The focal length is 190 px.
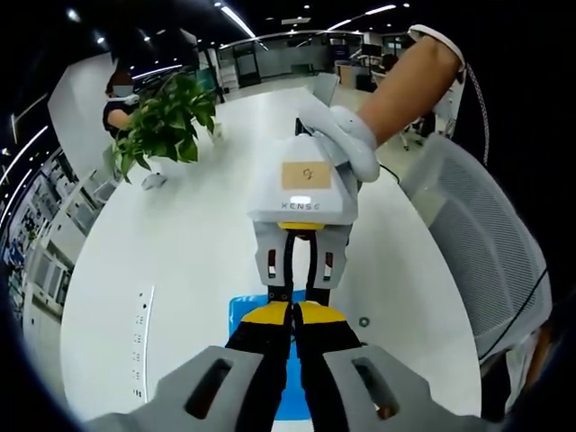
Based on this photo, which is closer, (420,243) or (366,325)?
(366,325)

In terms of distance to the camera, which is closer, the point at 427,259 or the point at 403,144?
the point at 427,259

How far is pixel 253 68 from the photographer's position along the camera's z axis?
4.876 meters

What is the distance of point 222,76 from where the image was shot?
4912mm

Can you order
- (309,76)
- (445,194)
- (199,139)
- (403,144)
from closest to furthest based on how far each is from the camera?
(445,194) < (199,139) < (403,144) < (309,76)

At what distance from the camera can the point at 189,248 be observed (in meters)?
0.359

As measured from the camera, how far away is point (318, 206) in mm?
94

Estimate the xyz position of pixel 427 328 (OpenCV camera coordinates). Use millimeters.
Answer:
(205, 167, 194)

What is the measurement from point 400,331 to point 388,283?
8.3cm

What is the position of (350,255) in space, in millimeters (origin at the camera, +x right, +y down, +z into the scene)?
(101, 64, 306)

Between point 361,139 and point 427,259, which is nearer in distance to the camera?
point 361,139

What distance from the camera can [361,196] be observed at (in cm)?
39.4

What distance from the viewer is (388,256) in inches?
11.46

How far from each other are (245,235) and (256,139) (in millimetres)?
446

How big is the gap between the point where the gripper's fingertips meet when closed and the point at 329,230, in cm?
6.8

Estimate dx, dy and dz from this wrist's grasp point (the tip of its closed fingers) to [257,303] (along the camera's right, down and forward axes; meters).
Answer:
(-0.047, 0.055, 0.113)

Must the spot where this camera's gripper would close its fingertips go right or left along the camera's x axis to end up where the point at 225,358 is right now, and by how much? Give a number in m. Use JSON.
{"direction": "left", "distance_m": 0.027}

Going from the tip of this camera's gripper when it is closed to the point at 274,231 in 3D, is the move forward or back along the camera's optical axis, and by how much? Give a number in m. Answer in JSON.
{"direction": "forward", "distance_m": 0.046}

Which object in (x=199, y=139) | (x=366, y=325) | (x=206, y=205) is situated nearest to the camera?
(x=366, y=325)

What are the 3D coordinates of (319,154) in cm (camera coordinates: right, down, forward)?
(1.6, -3.4, 9.8)

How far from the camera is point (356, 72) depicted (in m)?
3.576

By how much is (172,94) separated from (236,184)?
1.187ft

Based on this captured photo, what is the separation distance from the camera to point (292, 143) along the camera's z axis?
10.1cm

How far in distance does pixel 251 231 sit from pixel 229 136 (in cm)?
56.4

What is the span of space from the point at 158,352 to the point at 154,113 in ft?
1.881

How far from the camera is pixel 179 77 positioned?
37.8 centimetres

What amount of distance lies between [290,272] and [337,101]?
4.026 m
